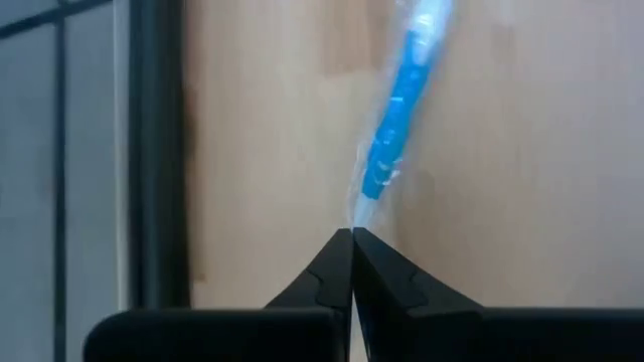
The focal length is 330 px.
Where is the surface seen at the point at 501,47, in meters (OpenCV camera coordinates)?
(0.063, -0.048, 0.114)

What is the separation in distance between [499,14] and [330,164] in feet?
0.27

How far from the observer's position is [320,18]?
0.449ft

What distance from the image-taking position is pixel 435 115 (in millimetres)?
119

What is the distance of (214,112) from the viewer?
0.15 metres

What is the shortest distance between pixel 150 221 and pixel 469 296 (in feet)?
0.42

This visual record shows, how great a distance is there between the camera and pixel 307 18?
0.456ft

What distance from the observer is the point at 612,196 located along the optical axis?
10.1 centimetres

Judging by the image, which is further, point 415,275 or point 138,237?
point 138,237

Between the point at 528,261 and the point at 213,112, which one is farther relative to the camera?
the point at 213,112

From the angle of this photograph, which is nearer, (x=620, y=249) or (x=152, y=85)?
(x=620, y=249)

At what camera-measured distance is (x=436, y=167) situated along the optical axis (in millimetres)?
118

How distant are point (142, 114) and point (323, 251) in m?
0.11

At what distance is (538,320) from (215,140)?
139 mm

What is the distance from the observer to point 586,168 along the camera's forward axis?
103 mm

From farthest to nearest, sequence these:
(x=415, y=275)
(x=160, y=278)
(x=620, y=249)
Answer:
(x=160, y=278)
(x=620, y=249)
(x=415, y=275)

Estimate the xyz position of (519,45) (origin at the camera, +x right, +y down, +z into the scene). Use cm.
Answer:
(6.8, -4.8, 11.2)

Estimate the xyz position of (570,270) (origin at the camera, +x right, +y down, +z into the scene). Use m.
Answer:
(0.078, 0.028, 0.102)

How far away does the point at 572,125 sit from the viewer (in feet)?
0.35

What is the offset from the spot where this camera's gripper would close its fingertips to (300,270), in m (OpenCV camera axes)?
(-0.020, 0.016, 0.021)

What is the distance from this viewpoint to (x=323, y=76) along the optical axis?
13.4cm

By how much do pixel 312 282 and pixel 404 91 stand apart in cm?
8.5

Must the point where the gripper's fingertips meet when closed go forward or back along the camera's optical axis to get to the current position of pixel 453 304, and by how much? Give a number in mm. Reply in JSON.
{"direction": "back", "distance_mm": 51}

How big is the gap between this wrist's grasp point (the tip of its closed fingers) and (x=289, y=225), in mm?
34

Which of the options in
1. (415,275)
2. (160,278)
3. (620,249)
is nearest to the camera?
(415,275)

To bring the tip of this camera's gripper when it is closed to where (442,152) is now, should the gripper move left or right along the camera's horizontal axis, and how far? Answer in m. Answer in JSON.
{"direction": "right", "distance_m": 0.033}
